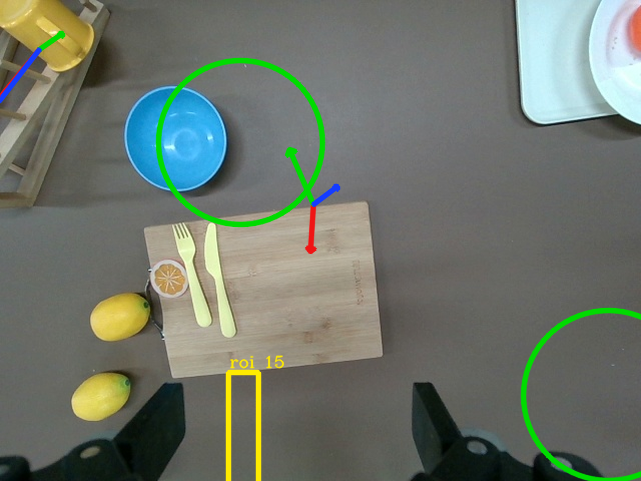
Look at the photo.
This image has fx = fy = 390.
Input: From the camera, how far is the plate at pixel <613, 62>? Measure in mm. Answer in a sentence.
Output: The range from the camera to the plate at pixel <613, 62> is 538 millimetres.
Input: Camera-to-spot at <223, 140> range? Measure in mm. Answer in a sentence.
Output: The range from the camera to the spot at <223, 140> is 518 millimetres.
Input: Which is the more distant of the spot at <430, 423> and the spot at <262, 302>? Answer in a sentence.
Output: Seen from the camera, of the spot at <430, 423> and the spot at <262, 302> the further one is the spot at <262, 302>.
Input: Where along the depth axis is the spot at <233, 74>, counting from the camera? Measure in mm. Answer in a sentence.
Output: The estimated depth of the spot at <233, 74> from the camera is 548 millimetres.
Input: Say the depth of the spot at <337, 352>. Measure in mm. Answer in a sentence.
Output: The photo places the spot at <337, 352> at a depth of 597 millimetres.
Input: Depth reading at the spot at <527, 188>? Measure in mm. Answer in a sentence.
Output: Measured from the camera, the spot at <527, 188> is 566 millimetres away.
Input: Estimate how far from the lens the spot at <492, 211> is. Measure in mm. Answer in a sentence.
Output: In this image, the depth of the spot at <492, 211> is roughly 572 millimetres.
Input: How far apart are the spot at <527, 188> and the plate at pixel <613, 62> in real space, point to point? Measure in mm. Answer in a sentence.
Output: A string stretched from the spot at <527, 188> to the plate at pixel <613, 62> would measure 204 millimetres.
